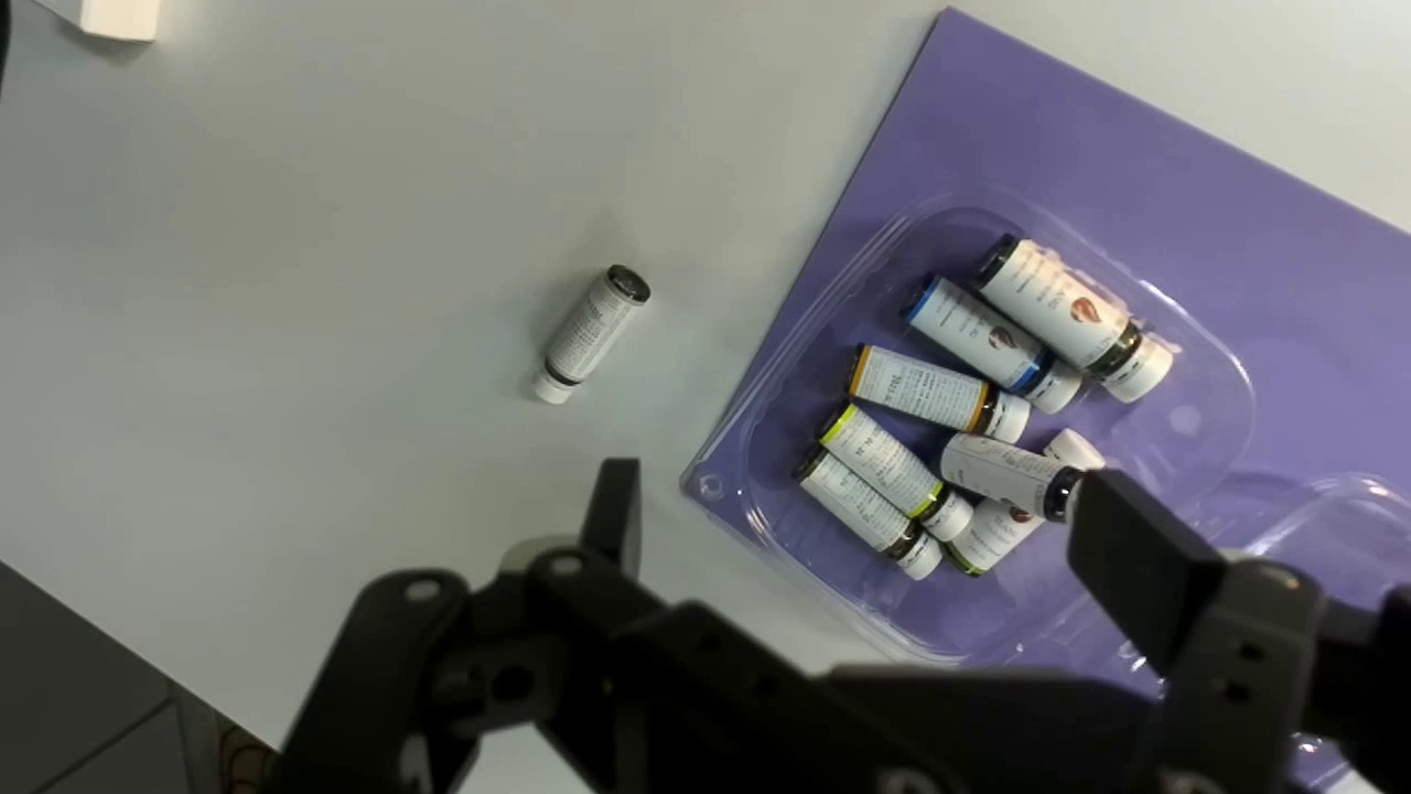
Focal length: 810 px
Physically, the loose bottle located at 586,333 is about 82 millimeters in length.
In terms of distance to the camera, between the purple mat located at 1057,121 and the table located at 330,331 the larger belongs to the table.
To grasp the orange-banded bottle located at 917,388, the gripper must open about 25 millimeters.
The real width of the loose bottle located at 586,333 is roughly 28 millimeters.
